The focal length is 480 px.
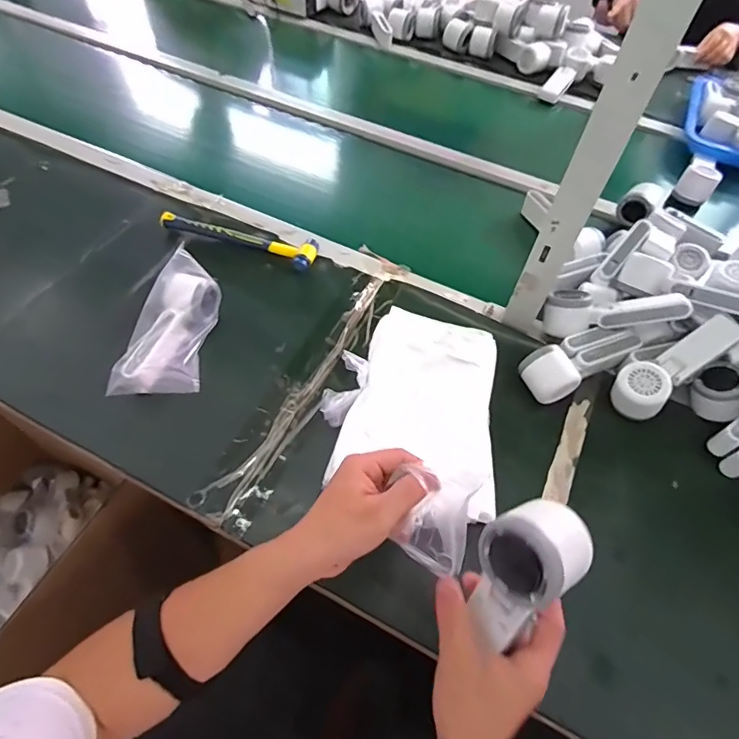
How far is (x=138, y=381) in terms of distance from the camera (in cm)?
56.0

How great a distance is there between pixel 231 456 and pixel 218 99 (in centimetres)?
204.4

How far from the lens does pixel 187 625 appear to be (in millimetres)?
364

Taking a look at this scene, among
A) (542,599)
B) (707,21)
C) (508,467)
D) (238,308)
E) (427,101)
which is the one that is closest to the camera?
(542,599)

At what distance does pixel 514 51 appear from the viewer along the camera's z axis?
1.100 meters

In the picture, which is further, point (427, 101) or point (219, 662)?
point (427, 101)

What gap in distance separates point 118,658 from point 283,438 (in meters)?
0.253

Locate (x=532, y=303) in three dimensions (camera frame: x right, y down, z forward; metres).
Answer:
(0.207, -0.083, 0.606)

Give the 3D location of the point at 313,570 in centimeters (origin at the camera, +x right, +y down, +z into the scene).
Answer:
(-4.5, 15.9, 37.9)

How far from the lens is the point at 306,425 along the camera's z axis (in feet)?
1.862

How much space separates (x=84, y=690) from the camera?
1.188 ft

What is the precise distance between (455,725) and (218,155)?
2054 millimetres

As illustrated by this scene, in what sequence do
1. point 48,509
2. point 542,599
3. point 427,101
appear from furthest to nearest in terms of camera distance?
point 427,101 > point 48,509 > point 542,599

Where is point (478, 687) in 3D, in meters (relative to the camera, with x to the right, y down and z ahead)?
(0.078, 0.227, 0.342)

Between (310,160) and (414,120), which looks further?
(310,160)

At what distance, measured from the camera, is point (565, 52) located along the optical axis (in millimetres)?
1080

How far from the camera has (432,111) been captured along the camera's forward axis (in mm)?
2172

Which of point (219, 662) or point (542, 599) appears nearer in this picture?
point (542, 599)

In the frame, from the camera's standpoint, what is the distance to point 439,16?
45.62 inches

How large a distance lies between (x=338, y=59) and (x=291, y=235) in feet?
4.823

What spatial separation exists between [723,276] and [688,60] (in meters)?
0.855

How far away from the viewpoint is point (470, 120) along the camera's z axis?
231.7cm

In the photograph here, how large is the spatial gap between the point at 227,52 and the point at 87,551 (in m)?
1.758
